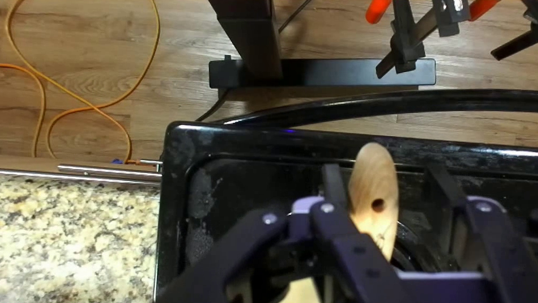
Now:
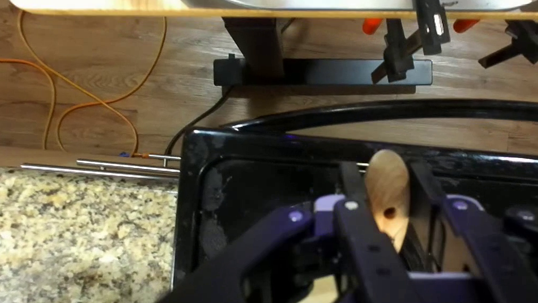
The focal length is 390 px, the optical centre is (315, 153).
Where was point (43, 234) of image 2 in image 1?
[10, 247]
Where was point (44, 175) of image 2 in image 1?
[11, 180]
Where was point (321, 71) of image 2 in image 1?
[320, 71]
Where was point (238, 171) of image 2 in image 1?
[229, 172]
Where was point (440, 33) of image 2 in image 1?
[459, 9]
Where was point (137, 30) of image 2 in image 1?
[129, 32]
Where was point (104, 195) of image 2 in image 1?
[79, 202]
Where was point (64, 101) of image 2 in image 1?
[54, 107]
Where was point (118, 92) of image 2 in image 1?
[111, 97]
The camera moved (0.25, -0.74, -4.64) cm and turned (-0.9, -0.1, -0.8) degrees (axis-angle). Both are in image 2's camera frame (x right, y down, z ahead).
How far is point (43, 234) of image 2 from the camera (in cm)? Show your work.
Match in image 1: (10, 247)
Lens distortion: small
Corrected for the turn = (10, 247) rotated by (0.9, 0.1, 0.8) degrees = (11, 236)
Shift in x = 11 - 43 = -32 px
Pixels from centre = 11 - 315 = -304 px
Depth = (focal length × move right - pixels from centre × move ahead) / shift = (390 × 0.25 - (-304) × (-4.64)) / (-32) = (97.5 - 1410.56) / (-32) = -1313.06 / (-32) = 41.0 cm
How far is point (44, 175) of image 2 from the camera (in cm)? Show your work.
Match in image 1: (11, 180)
Lens distortion: small
Corrected for the turn = (11, 180) rotated by (0.9, 0.1, 0.8) degrees = (12, 170)
Shift in x = 12 - 44 = -32 px
Pixels from centre = 12 - 315 = -303 px
Depth = (focal length × move right - pixels from centre × move ahead) / shift = (390 × 0.25 - (-303) × (-4.64)) / (-32) = (97.5 - 1405.92) / (-32) = -1308.42 / (-32) = 40.9 cm
